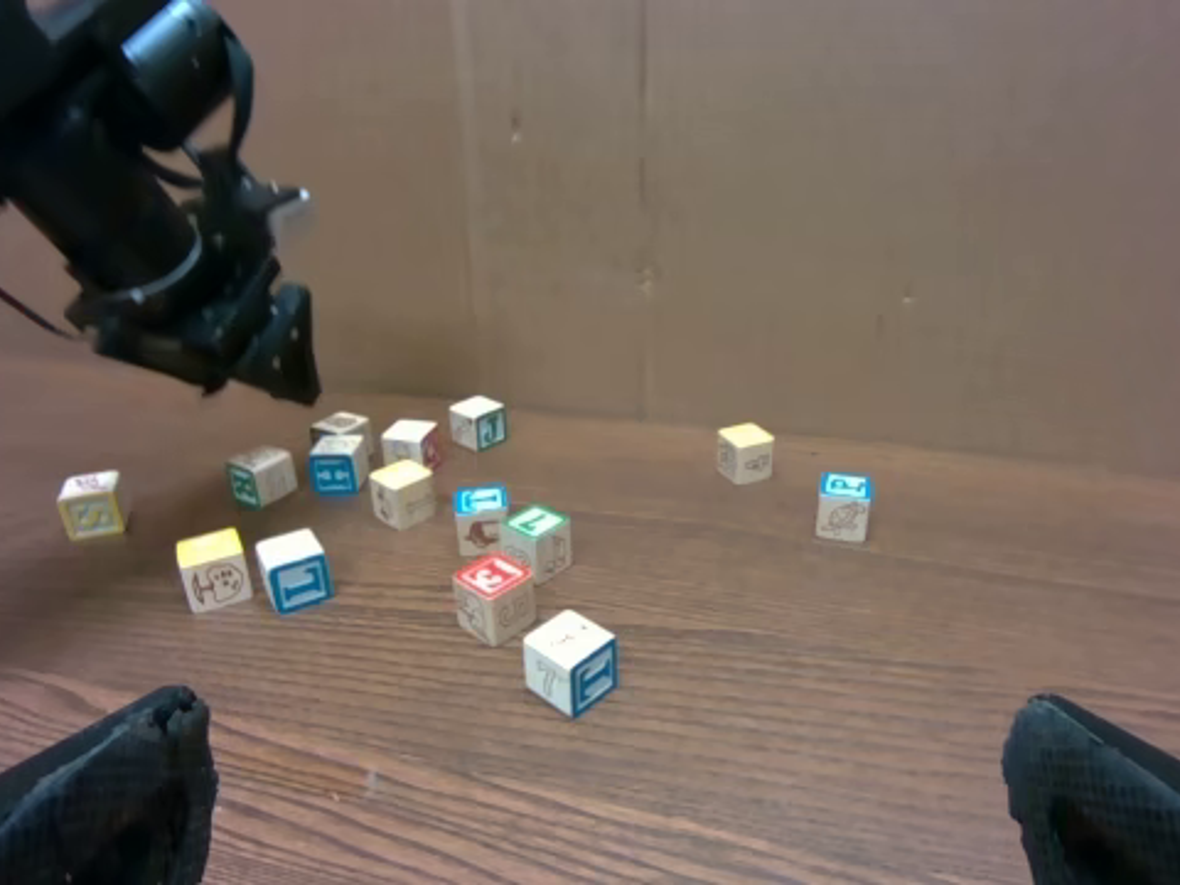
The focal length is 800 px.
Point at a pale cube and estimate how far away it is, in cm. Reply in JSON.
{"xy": [495, 588], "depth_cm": 39.3}
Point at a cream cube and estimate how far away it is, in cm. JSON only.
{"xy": [210, 556], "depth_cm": 41.9}
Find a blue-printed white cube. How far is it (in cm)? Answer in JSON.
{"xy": [571, 650], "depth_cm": 35.0}
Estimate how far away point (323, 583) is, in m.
0.43
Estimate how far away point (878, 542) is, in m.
0.48
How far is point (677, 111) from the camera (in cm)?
55.9
